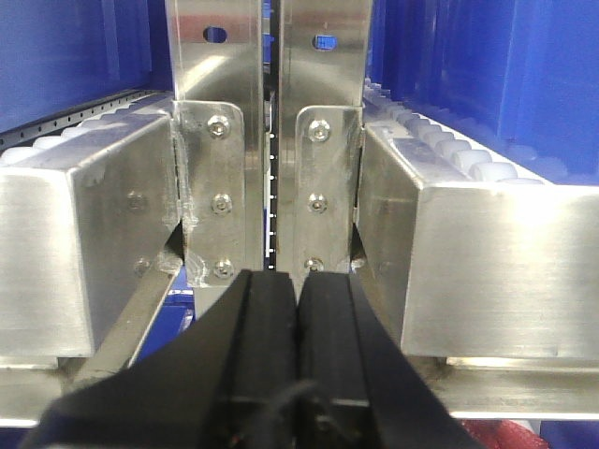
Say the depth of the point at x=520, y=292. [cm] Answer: It's about 16.5 cm away.
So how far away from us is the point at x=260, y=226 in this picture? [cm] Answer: Estimated at 29.4 cm.
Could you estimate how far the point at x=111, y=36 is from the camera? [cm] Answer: Maybe 44.5 cm.
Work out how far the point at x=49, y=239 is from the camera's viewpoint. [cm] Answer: Estimated at 15.8 cm.
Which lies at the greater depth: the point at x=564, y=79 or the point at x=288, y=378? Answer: The point at x=564, y=79, it's more distant.
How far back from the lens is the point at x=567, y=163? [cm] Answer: I'd say 24.3 cm.
